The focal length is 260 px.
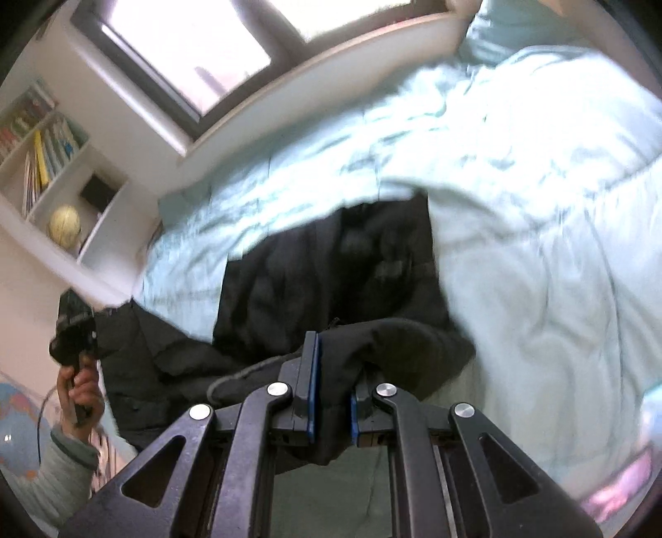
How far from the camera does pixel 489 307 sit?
27.9cm

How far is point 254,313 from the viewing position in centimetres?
37.7

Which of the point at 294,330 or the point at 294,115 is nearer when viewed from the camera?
the point at 294,330

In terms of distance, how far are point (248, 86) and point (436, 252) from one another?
3.087 ft

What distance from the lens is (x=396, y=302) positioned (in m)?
0.327

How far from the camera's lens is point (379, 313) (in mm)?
328

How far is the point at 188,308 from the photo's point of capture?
0.664 m

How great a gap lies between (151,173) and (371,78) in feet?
3.578

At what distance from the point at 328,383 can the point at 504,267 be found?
324 millimetres

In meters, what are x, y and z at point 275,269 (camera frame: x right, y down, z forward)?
(-0.085, -0.008, 0.390)

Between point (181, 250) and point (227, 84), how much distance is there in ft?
2.414

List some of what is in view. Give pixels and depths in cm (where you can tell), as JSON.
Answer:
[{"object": "duvet", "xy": [538, 207], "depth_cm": 28.3}, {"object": "white bookshelf", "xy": [103, 225]}, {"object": "black garment", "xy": [356, 265], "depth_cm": 35.0}]

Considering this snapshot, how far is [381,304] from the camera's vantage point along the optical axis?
0.331m

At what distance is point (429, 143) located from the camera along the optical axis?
18.70 inches

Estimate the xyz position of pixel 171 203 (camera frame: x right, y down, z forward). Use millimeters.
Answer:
(-822, -368, 1095)

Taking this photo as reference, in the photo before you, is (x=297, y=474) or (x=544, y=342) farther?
(x=297, y=474)

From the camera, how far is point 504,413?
201 mm
